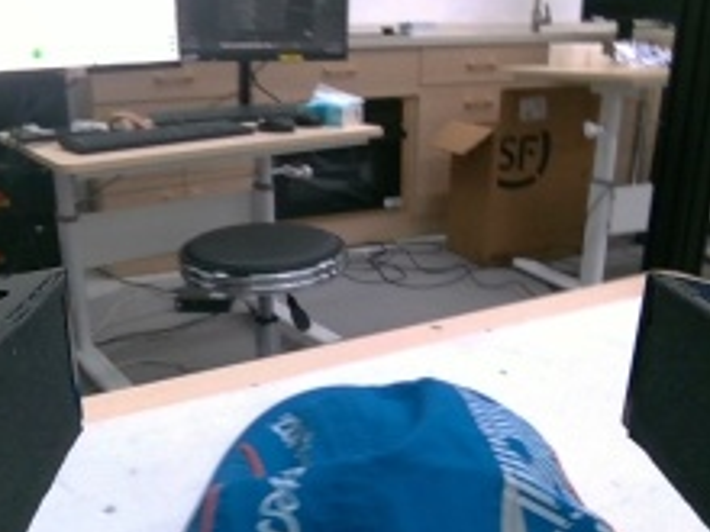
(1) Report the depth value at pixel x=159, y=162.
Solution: The depth is 1.39 metres.
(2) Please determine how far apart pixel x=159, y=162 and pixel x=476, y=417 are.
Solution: Straight line: 1.26 metres.
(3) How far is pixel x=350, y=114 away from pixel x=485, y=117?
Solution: Estimated: 1.42 metres.
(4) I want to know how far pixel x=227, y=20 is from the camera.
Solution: Roughly 1.83 metres.
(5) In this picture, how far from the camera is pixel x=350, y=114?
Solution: Estimated at 1.78 metres.
